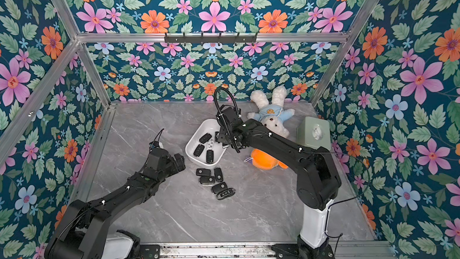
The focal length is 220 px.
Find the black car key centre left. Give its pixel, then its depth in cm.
(201, 171), 94.0 cm
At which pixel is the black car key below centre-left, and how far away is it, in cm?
(204, 179), 92.4 cm
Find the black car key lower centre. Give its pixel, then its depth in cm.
(222, 186), 90.4 cm
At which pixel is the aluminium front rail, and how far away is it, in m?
(176, 256), 0.766 m
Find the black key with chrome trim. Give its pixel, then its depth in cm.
(227, 192), 88.3 cm
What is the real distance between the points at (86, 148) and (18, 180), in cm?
39.1
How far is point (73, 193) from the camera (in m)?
0.95
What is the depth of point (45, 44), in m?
0.79
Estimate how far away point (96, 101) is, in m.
1.18
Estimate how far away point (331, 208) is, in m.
0.86
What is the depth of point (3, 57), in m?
0.63
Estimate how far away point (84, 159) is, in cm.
105.8
